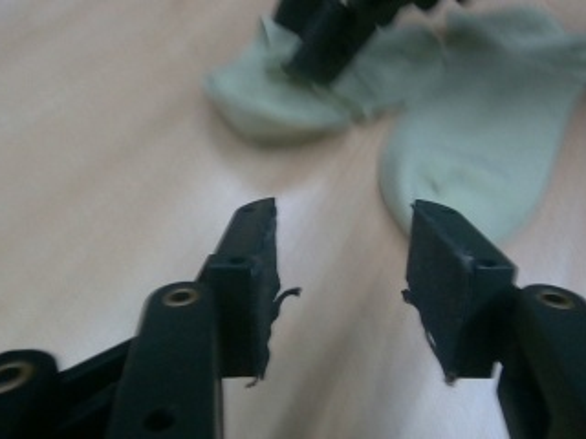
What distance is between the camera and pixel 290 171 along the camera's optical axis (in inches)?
7.51

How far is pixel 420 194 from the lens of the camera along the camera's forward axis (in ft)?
0.565

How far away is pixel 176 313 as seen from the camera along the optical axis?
0.068 meters

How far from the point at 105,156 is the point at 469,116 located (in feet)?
0.613

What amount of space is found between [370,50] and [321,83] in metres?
0.054

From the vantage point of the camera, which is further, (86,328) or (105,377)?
(86,328)

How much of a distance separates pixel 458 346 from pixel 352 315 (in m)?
0.075

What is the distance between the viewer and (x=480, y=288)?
0.241ft

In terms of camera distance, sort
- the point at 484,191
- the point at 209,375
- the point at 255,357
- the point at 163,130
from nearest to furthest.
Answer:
1. the point at 209,375
2. the point at 255,357
3. the point at 484,191
4. the point at 163,130

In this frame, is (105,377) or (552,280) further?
(552,280)

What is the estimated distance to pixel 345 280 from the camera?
159 mm

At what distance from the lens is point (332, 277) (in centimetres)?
16.0

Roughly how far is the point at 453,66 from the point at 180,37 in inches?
6.59

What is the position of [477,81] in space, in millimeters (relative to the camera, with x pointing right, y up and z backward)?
(105, 79, -222)

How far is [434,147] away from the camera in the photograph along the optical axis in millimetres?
190

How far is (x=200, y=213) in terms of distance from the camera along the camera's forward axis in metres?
0.178

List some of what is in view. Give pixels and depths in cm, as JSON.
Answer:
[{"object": "bunched sock", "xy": [277, 97], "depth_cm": 21.4}, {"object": "flat sock", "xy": [477, 156], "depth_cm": 18.6}]

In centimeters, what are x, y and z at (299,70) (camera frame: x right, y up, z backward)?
(0.3, 7.6, -20.1)
